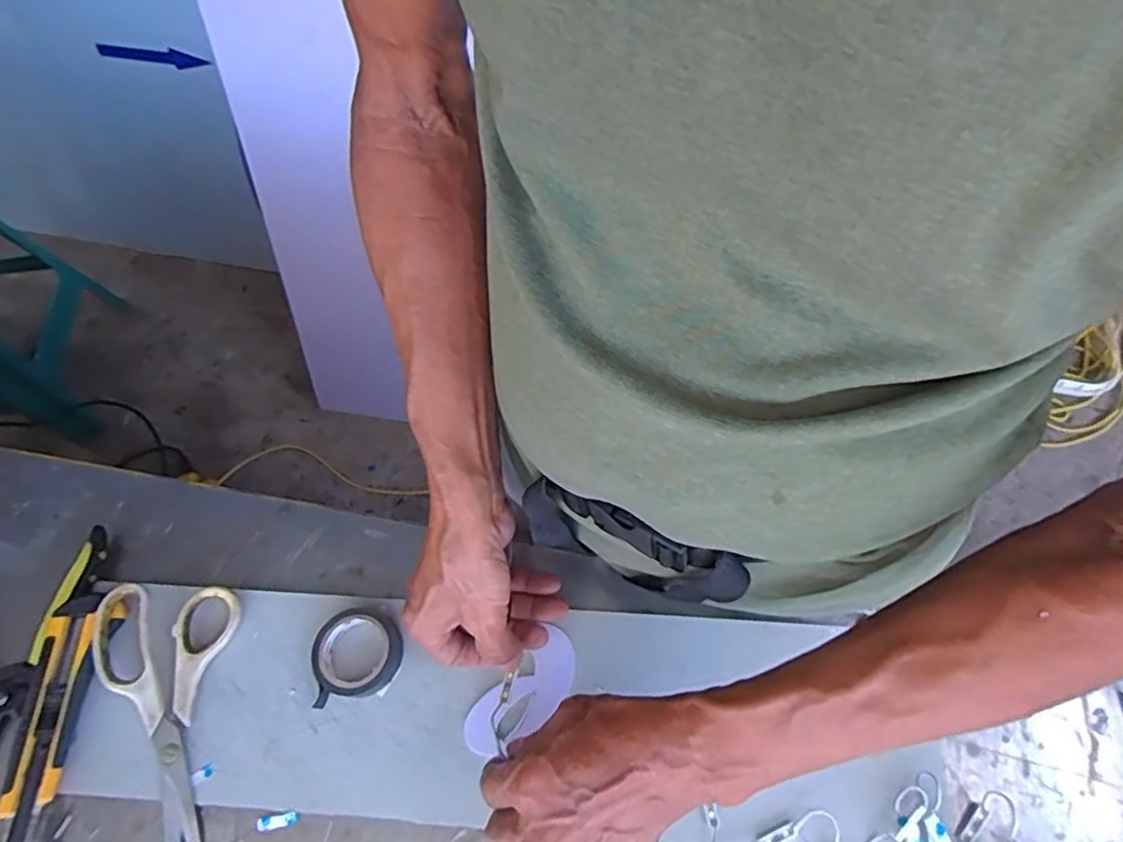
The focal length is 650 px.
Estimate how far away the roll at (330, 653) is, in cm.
45.5
